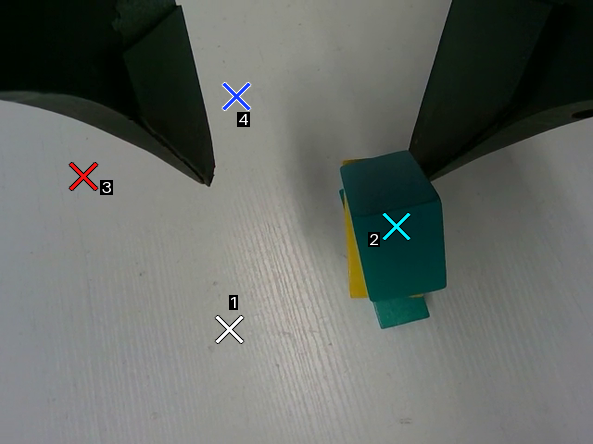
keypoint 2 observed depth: 10.4 centimeters
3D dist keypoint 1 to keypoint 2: 15.7 centimeters
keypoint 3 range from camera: 26.8 centimeters
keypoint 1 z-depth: 22.7 centimeters
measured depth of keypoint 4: 25.9 centimeters
